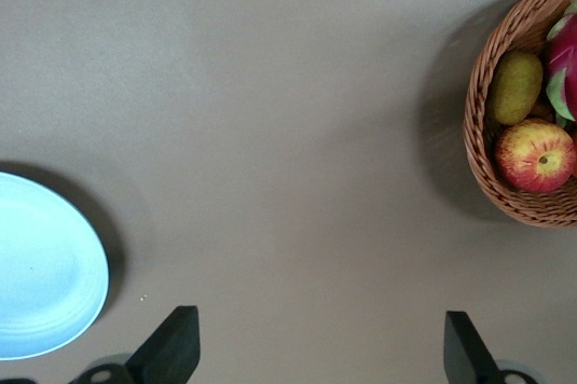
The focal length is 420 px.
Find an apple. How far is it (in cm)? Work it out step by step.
Pixel: (535, 155)
Endpoints: (495, 155), (575, 155)
Size in pixels = 575 − 495 = 80 px
Physical size ≈ 7.2 cm
Distance from the camera = focal length × physical size ÷ size in pixels = 420 × 7.2 ÷ 80 = 37.8 cm
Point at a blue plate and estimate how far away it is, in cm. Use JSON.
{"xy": [54, 263], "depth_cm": 41.5}
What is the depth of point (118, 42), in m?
0.373
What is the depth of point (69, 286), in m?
0.422
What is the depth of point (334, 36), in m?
0.402
